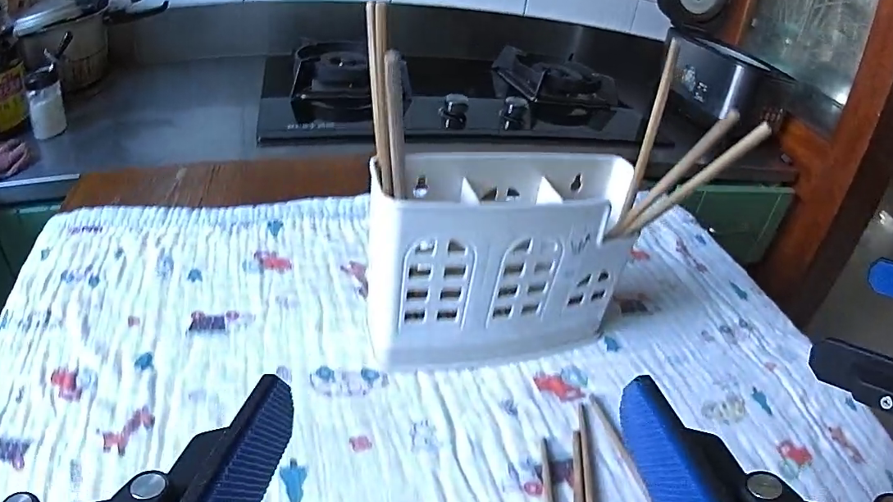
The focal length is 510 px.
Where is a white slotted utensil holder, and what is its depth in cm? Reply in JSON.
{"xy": [494, 264], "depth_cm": 32.5}
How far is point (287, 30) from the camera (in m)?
0.985
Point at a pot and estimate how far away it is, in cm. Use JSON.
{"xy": [84, 12], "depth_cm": 66.8}
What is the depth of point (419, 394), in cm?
35.1
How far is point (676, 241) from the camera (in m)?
0.574
